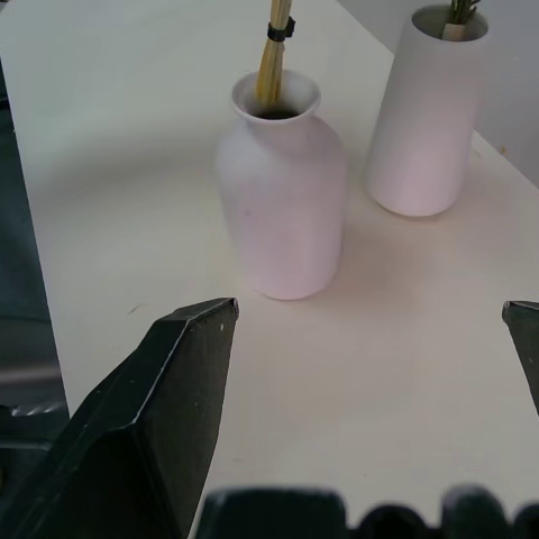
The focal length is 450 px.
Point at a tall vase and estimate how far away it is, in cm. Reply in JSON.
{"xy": [422, 111], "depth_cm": 29.5}
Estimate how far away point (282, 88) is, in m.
0.238
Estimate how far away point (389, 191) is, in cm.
35.6
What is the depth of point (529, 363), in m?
0.094
